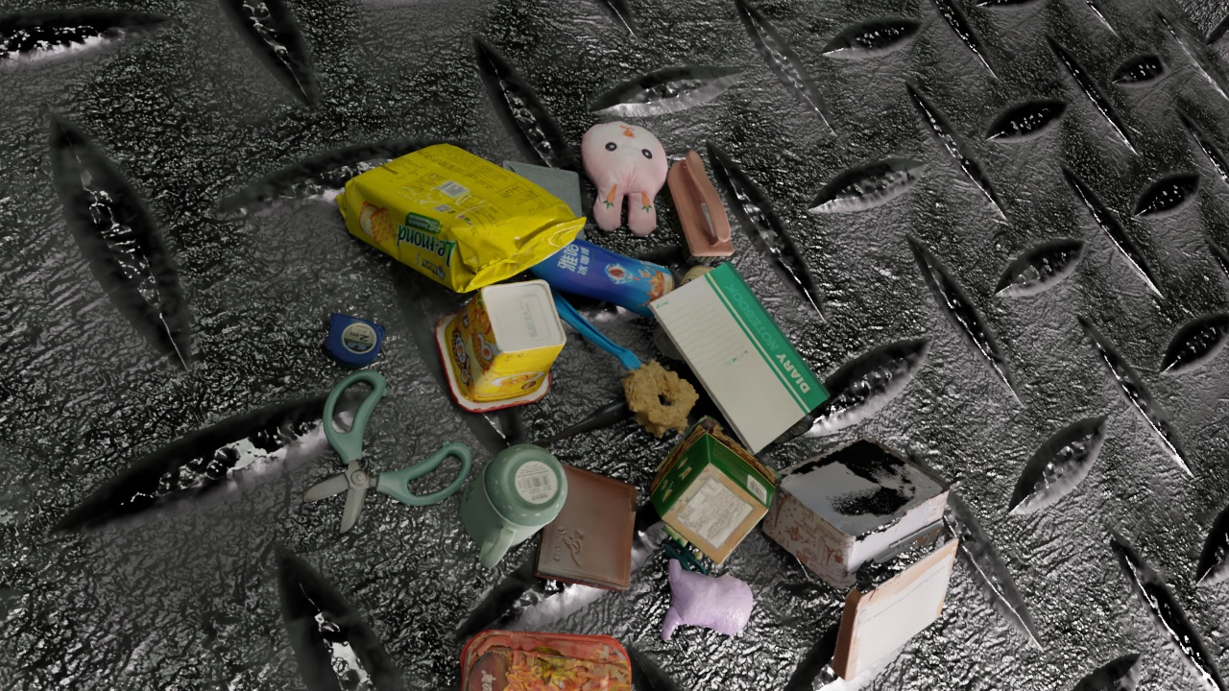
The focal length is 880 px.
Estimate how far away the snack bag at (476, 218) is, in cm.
93.2
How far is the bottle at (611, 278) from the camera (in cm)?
102.1
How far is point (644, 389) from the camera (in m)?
0.984
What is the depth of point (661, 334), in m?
1.052
